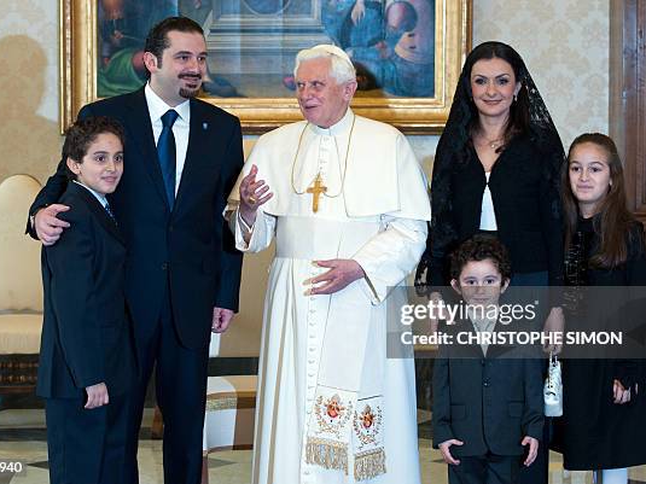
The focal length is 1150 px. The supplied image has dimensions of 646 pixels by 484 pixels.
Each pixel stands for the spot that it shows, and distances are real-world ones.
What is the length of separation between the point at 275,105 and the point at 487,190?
3.43 meters

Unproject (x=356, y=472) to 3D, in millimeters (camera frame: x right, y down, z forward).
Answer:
(122, 833, 4172)

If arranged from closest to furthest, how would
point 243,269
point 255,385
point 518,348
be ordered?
1. point 518,348
2. point 255,385
3. point 243,269

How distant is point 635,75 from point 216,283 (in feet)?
12.7

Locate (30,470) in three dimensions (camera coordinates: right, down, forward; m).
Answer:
(-1.53, 1.19, 6.03)

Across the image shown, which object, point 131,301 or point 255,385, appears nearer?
point 131,301

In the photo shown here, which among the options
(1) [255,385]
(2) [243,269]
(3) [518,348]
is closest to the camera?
(3) [518,348]

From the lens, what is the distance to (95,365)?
13.1ft

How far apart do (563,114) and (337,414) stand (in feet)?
13.3

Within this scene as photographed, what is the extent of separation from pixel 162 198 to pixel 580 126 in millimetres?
4064

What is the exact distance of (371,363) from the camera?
167 inches

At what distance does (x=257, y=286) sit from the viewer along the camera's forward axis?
688cm

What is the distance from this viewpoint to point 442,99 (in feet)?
24.6

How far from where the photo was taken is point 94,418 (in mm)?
4111

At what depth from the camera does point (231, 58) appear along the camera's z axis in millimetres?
7518

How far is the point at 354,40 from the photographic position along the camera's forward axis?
750cm

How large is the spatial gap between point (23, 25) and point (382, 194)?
416 cm

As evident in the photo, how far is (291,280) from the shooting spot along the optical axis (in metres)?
4.34

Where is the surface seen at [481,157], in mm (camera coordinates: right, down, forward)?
(593, -317, 4330)

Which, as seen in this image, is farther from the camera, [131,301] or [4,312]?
[4,312]

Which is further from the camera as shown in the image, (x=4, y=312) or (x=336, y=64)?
(x=4, y=312)

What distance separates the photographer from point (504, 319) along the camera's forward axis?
13.7 ft

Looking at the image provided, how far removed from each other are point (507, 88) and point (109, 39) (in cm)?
394
